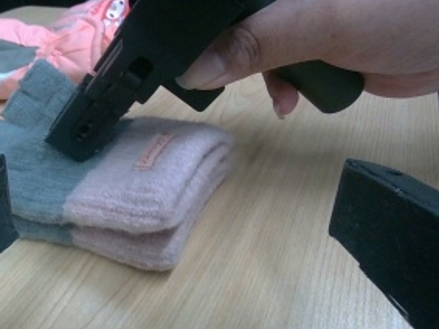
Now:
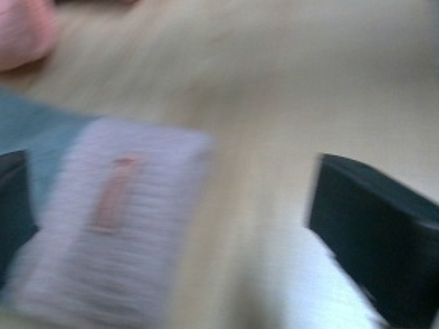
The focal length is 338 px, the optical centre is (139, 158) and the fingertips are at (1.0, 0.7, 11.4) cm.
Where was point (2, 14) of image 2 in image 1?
[84, 50]
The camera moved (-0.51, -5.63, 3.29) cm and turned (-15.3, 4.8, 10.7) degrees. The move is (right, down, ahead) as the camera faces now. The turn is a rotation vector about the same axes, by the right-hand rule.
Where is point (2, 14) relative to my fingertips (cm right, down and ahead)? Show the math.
In image 1: (84, 50)
Lens distortion: small
Corrected for the turn = (84, 50) rotated by (15.3, -4.8, -10.7) degrees = (14, -47)
Parallax in y = -47 - 14 = -61 px
Pixels from centre = -47 - 158 = -205 px
Depth = (focal length * move down - pixels from centre * move ahead) / parallax = (338 * (-5.63) - (-205) * 3.29) / (-61) = (-1902.94 - (-674.45)) / (-61) = -1228.49 / (-61) = 20.1 cm
Right of the camera = (x - centre x) * depth / focal length = (2 - 139) * 20.1 / 338 = -8.1 cm
Down from the camera = (y - centre y) * depth / focal length = (14 - 158) * 20.1 / 338 = -8.6 cm
From the fingertips = (right, down, depth) - fingertips = (-8.1, -8.6, 20.1) - (1.0, 0.7, 11.4) = (-9.1, -9.3, 8.7) cm
Would closing now pinch that exact spot? no
